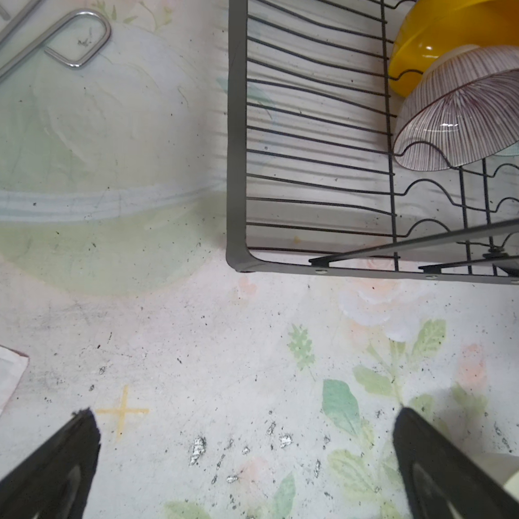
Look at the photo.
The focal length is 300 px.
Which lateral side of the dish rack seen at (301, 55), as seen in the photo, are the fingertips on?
left

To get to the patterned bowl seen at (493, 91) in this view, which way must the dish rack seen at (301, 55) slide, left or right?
right

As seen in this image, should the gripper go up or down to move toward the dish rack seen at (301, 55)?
up

